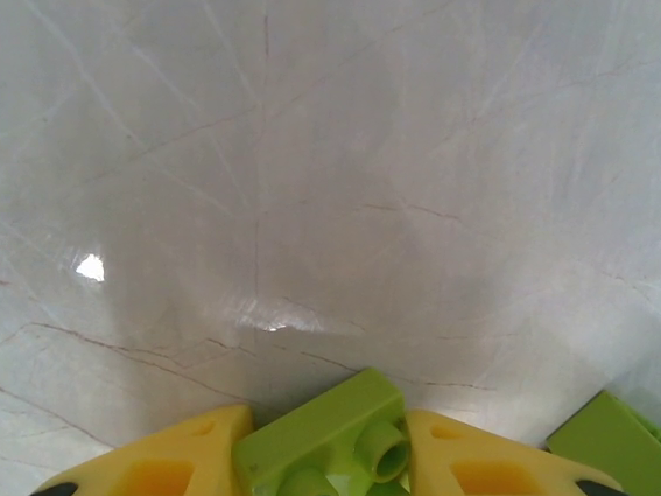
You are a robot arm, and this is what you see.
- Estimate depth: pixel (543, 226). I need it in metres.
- Roughly 0.083 m.
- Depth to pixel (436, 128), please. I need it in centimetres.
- Approximately 7.2 cm.
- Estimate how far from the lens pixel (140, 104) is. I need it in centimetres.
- Close to 6.3 cm.
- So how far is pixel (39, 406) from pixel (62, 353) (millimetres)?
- Just about 13 mm.
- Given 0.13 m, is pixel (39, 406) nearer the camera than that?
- yes
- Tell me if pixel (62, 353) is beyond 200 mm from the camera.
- no
